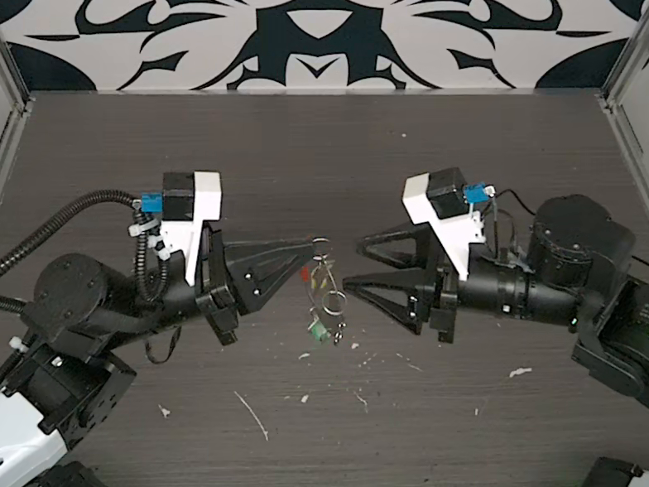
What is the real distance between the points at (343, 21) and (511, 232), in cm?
71.4
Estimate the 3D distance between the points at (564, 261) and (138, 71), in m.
0.951
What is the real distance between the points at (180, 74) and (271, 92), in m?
0.185
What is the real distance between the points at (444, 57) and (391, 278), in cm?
77.7
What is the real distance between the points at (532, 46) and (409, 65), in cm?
23.2
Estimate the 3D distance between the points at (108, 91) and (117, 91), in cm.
2.0
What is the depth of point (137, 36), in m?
1.163
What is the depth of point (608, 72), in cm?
124.9
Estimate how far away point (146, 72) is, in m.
1.229
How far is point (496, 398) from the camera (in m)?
0.864
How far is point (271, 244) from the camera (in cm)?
53.6
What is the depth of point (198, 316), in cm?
54.2
